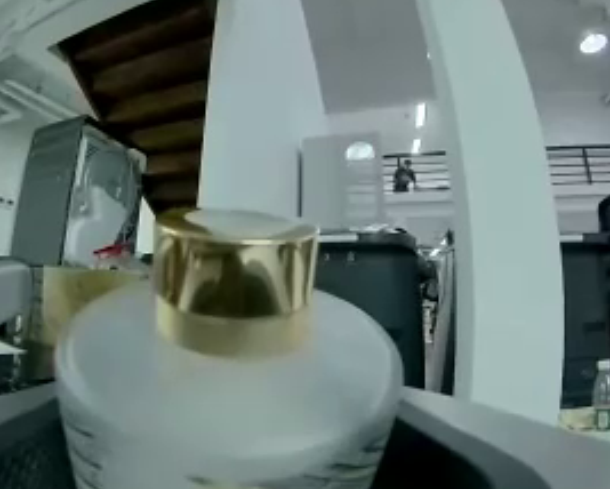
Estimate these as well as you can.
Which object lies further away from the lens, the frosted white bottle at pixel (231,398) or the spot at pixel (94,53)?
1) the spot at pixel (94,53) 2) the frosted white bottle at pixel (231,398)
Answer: 1)
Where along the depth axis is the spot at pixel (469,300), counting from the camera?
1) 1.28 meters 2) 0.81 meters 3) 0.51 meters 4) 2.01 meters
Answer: 2)
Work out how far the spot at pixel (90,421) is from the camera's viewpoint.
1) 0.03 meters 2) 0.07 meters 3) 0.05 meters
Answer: 3)
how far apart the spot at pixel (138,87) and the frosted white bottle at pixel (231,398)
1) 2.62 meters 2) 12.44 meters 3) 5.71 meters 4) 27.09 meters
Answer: 1)
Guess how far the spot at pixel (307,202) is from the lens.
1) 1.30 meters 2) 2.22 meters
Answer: 2)
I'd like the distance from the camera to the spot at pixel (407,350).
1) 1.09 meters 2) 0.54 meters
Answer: 1)
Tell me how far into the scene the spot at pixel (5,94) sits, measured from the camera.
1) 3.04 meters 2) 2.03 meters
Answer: 2)
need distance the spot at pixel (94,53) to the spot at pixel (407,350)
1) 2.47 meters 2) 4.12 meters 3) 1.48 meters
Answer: 1)
